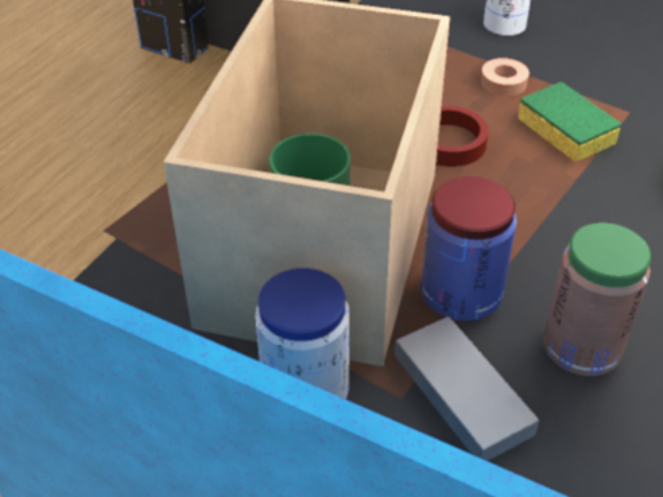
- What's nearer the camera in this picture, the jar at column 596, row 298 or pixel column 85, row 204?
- the jar at column 596, row 298
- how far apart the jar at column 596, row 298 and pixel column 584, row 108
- 41.7cm
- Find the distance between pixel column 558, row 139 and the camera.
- 112.7cm
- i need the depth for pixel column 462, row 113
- 115.5cm
